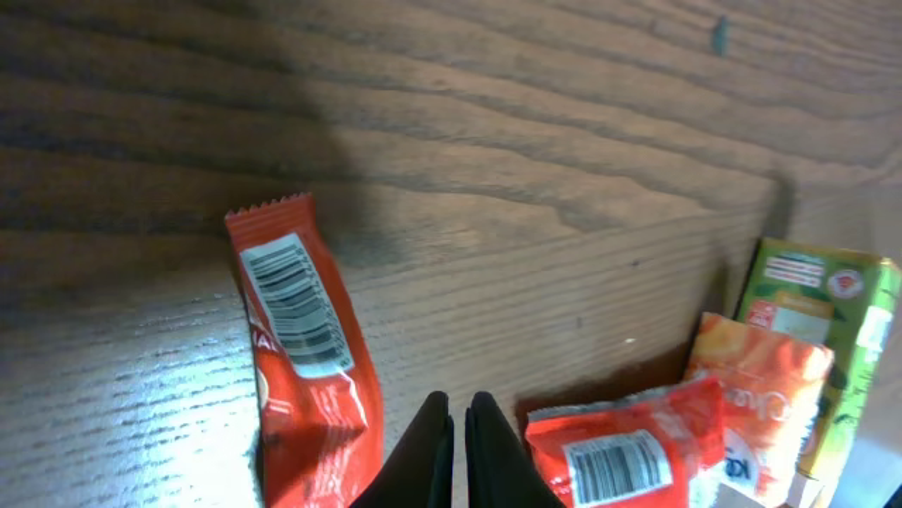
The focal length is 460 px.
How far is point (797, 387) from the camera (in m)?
0.196
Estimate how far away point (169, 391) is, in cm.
10.6
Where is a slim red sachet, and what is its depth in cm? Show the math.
Position in the image: (317, 383)
Edges: (255, 360), (364, 345)
Span in pixels = √((364 − 255)² + (360 − 345)²) = 110 px
True span ≈ 2.7 cm
Depth = focal length × true span ÷ span in pixels = 460 × 2.7 ÷ 110 = 11.3 cm
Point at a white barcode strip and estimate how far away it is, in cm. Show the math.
Position in the image: (279, 268)
Edges: (269, 243), (327, 374)
Span in pixels = √((327 − 269)² + (374 − 243)²) = 143 px
True span ≈ 3.4 cm
Depth = focal length × true span ÷ span in pixels = 460 × 3.4 ÷ 143 = 10.9 cm
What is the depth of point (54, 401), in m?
0.094
